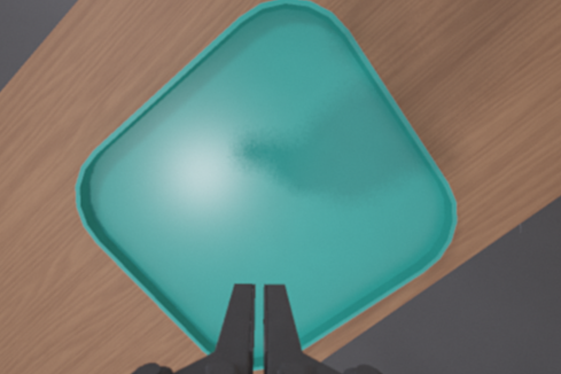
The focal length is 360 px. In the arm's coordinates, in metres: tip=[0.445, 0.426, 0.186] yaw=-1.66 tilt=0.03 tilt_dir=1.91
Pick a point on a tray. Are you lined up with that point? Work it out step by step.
Tray: pixel (269, 180)
Spot straight below the gripper: (265, 210)
Error right in the picture ≈ 0.001 m
Error up in the picture ≈ 0.019 m
Picture right, in the arm's axes = (cos(yaw), sin(yaw)) = (cos(-1.66), sin(-1.66)) = (-0.089, -0.996)
Picture up, in the arm's axes = (-sin(yaw), cos(yaw)) = (0.996, -0.089)
Move = error right × picture right + error up × picture up = 0.001 × (-0.089, -0.996) + 0.019 × (0.996, -0.089) = (0.019, -0.003) m
Goal = tip + move = (0.445, 0.426) + (0.019, -0.003) = (0.464, 0.423) m
Distance to move = √(0.019² + (-0.003)²) = 0.019 m
Lined up (within 0.02 m)? 0.019 < 0.02, so yes
